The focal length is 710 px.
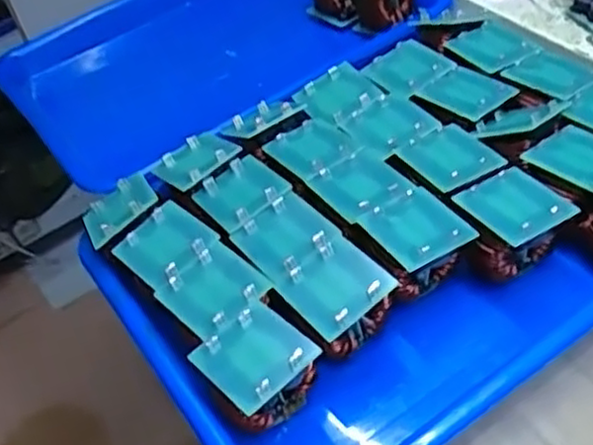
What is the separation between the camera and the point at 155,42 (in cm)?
70.2

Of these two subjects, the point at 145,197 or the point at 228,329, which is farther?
the point at 145,197

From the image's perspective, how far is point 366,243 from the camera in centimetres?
37.7

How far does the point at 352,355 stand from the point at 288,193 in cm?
9.7

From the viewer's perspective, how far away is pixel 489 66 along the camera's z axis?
1.535 ft

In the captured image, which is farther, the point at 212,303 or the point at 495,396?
the point at 212,303

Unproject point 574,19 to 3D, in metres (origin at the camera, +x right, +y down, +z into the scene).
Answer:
(0.205, -0.150, 0.525)

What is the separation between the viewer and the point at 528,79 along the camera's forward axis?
450 millimetres

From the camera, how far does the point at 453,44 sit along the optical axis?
0.490 m

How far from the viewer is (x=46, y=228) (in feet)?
5.101

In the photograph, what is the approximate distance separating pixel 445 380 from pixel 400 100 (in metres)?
0.188

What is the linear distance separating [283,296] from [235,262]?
0.114 ft

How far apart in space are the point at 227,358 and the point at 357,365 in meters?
0.078

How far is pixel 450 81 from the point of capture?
46.3 cm

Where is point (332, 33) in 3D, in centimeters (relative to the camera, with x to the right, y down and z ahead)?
(3.2, -16.9, 63.2)

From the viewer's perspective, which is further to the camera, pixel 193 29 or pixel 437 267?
pixel 193 29

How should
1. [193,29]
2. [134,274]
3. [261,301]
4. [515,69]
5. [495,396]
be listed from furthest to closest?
[193,29]
[515,69]
[134,274]
[261,301]
[495,396]

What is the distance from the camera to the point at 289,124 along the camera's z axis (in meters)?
0.451

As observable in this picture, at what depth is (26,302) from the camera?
60.55 inches

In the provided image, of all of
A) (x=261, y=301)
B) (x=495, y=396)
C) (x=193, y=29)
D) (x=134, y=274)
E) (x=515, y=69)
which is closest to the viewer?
(x=495, y=396)

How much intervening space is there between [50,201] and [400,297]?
129.2cm

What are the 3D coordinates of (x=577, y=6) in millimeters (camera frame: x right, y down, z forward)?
(205, -157, 518)

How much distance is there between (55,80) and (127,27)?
0.287 ft
